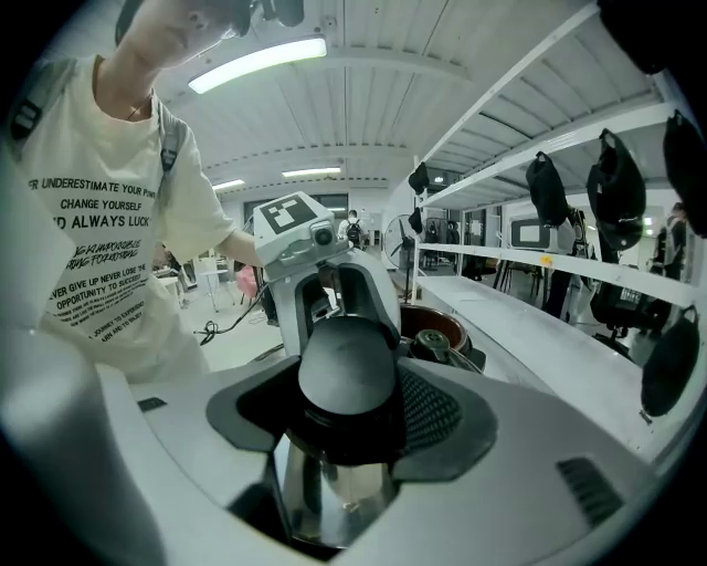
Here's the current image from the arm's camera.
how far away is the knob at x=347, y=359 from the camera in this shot 3.4 inches.
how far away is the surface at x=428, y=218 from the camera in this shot 185.1 inches.
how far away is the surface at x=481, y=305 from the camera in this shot 37.5 inches.
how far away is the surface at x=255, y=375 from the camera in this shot 2.4 inches.
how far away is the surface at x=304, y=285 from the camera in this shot 6.4 inches.
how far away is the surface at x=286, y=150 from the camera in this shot 107.7 inches.
